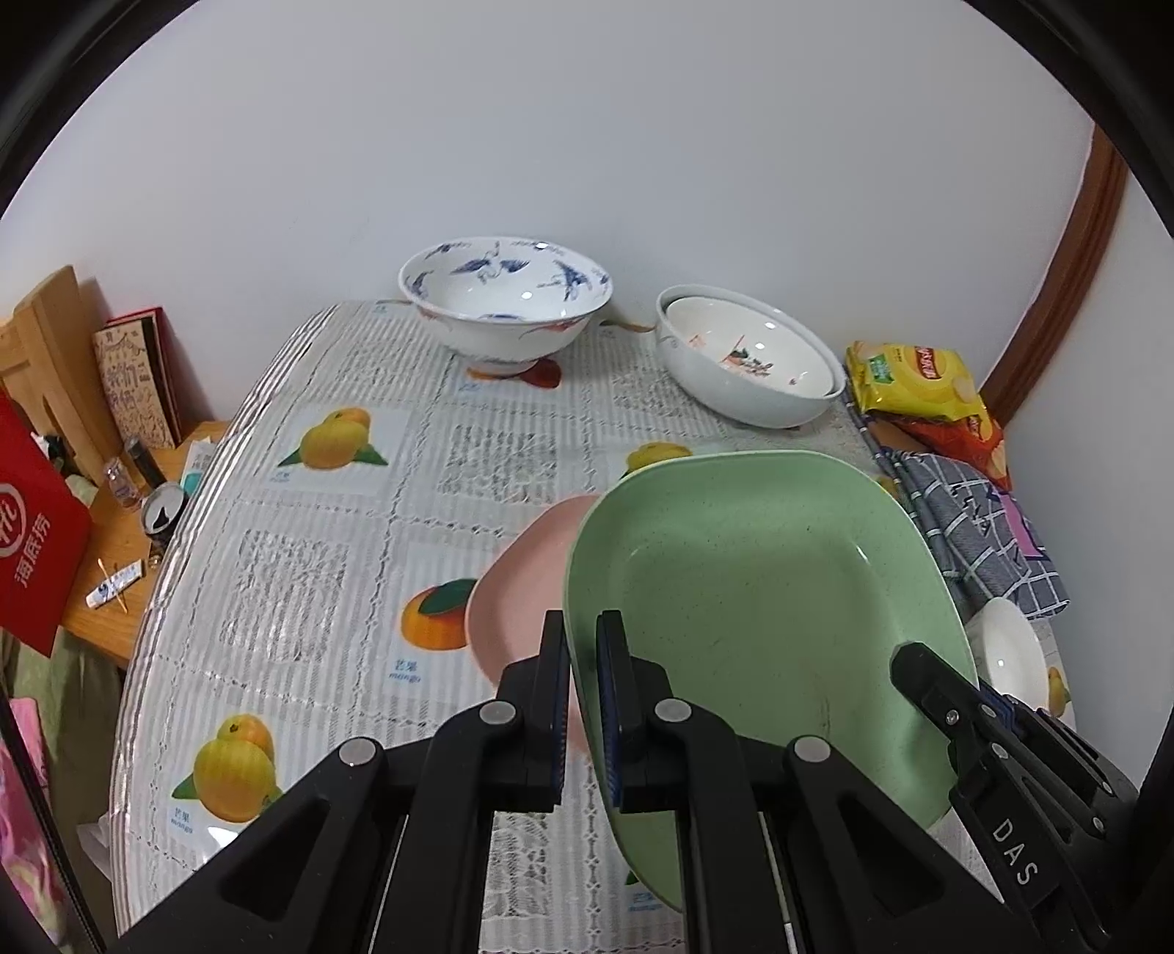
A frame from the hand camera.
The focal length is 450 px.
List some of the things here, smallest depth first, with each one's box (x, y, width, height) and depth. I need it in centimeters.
1. pink plate: [465, 495, 133, 258], 24.1 cm
2. yellow snack bag: [847, 341, 141, 80], 40.0 cm
3. white bowl: [398, 236, 214, 140], 41.2 cm
4. white bowl: [656, 285, 190, 144], 45.0 cm

